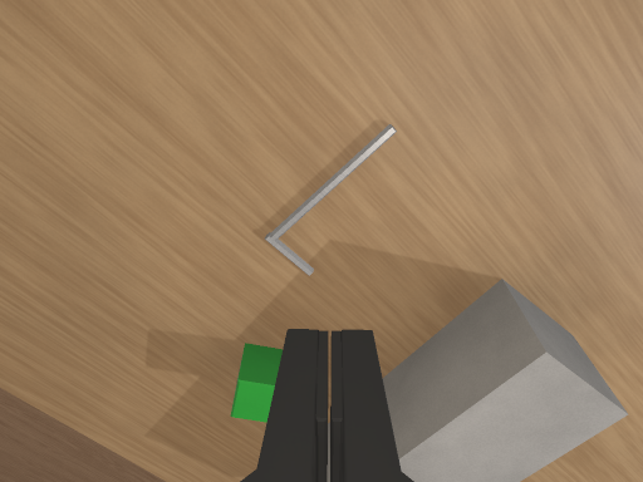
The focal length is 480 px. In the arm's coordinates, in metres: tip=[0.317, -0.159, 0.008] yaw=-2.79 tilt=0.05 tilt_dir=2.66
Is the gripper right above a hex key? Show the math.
Hex key: pixel (320, 195)
Spot straight below the gripper: (324, 213)
Error right in the image: about -0.002 m
Error up in the image: about 0.009 m
Image right, in the arm's axes = (cos(yaw), sin(yaw)) = (cos(-2.79), sin(-2.79)) = (-0.939, -0.344)
Image up, in the arm's axes = (-sin(yaw), cos(yaw)) = (0.344, -0.939)
Move = error right * image right + error up * image up = -0.002 * (-0.939, -0.344) + 0.009 * (0.344, -0.939) = (0.005, -0.008) m
Goal = tip + move = (0.317, -0.159) + (0.005, -0.008) = (0.322, -0.167) m
Distance to move = sqrt(0.005^2 + (-0.008)^2) = 0.009 m
Lined up (within 0.02 m)? 0.009 < 0.02, so yes
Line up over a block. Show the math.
Block: pixel (255, 382)
Spot straight below the gripper: (324, 213)
Error right in the image: about -0.029 m
Error up in the image: about -0.068 m
Image right, in the arm's axes = (cos(yaw), sin(yaw)) = (cos(-2.79), sin(-2.79)) = (-0.939, -0.344)
Image up, in the arm's axes = (-sin(yaw), cos(yaw)) = (0.344, -0.939)
Move = error right * image right + error up * image up = -0.029 * (-0.939, -0.344) + (-0.068) * (0.344, -0.939) = (0.004, 0.074) m
Goal = tip + move = (0.317, -0.159) + (0.004, 0.074) = (0.321, -0.085) m
Distance to move = sqrt(0.004^2 + 0.074^2) = 0.074 m
Lined up before the move (within 0.02 m)? 0.074 >= 0.02, so no
